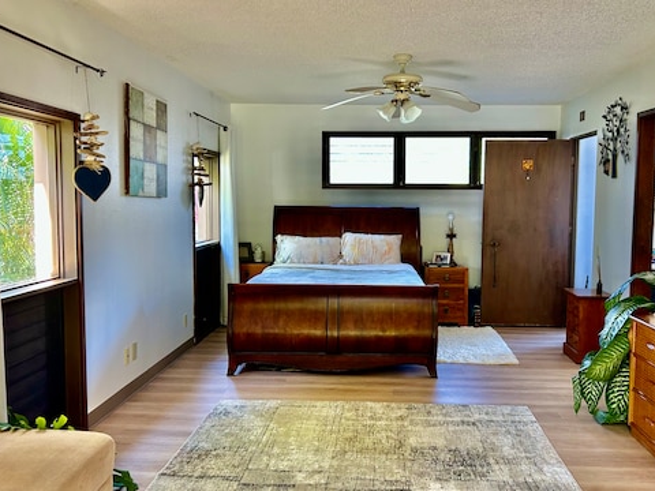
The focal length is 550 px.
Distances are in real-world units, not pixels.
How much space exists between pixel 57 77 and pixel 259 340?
7.39 ft

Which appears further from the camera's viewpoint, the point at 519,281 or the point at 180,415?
the point at 519,281

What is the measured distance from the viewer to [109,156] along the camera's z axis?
359cm

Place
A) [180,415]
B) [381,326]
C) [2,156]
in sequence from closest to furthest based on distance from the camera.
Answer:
[2,156] < [180,415] < [381,326]

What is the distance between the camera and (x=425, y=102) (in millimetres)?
6068

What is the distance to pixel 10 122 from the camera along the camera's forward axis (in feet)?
9.34

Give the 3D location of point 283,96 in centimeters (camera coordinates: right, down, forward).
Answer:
(-46, -158, 585)

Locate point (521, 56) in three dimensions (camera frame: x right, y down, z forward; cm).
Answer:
(145, -141, 400)

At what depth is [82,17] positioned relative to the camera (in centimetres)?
327

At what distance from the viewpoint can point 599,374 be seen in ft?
10.4

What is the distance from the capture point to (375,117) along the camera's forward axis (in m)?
6.36

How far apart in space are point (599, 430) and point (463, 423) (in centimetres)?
81

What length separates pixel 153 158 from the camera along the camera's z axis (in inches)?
166

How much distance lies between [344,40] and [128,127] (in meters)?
1.57

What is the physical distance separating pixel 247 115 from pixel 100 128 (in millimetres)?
3164

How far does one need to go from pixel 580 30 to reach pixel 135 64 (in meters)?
3.00

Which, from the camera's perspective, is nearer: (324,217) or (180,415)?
(180,415)

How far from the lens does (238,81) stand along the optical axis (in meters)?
5.11

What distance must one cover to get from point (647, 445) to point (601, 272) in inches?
93.2

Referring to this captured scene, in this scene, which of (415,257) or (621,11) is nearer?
(621,11)

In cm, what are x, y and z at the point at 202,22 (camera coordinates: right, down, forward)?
(-76, -137, 341)

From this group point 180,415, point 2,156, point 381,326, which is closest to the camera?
point 2,156

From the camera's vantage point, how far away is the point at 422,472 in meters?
2.69
